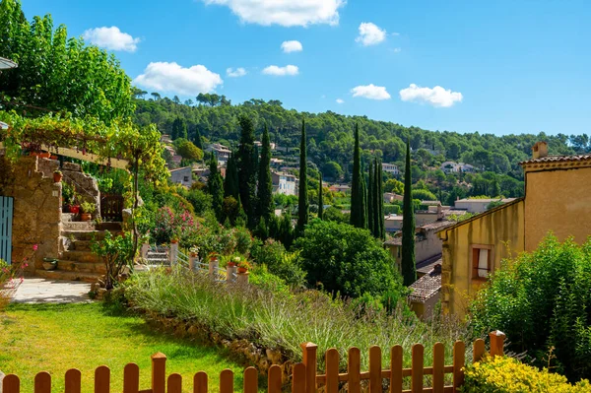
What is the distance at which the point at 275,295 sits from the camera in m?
7.34

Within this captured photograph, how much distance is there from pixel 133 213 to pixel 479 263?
31.8 ft

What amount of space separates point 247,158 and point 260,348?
1355 inches

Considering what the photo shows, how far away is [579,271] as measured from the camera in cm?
502

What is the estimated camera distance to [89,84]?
1869 centimetres

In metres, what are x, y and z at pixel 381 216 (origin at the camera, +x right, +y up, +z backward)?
(7.22, -1.65, -42.50)

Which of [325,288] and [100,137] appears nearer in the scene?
[100,137]

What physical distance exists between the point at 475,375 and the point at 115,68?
20.3 m

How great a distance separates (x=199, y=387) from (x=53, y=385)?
3.00 meters

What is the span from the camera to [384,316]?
18.7 ft

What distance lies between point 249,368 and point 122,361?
3.58 metres

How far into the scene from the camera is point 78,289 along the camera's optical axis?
35.6 ft

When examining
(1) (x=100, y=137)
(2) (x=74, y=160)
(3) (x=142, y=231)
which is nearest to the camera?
(1) (x=100, y=137)

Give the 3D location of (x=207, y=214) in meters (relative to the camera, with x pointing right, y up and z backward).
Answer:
(-4.68, -0.94, -26.94)

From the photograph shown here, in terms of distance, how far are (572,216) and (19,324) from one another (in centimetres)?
1153

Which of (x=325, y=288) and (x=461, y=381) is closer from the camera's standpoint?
(x=461, y=381)

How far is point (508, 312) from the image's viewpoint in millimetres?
5129

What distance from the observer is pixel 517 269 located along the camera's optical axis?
5922 mm

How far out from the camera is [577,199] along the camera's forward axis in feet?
38.5

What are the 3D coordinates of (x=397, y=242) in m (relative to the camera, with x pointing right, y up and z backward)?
(8.55, -3.88, -42.53)

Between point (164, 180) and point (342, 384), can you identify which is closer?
point (342, 384)

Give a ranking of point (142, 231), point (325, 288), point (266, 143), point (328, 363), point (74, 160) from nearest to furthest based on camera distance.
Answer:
point (328, 363), point (142, 231), point (74, 160), point (325, 288), point (266, 143)

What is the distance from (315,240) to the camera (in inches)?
944
